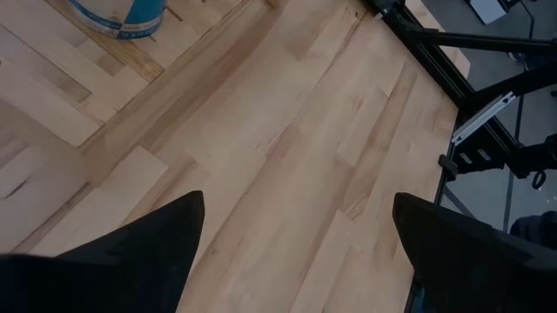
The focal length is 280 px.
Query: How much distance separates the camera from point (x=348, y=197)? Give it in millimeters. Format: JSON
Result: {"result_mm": 456}
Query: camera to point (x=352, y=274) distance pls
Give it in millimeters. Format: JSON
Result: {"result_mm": 427}
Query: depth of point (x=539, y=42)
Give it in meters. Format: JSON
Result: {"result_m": 0.526}
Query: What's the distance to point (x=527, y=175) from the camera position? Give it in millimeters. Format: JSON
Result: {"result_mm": 754}
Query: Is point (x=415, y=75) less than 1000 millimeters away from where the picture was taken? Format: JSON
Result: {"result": true}
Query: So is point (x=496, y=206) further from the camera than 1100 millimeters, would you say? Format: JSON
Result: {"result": true}
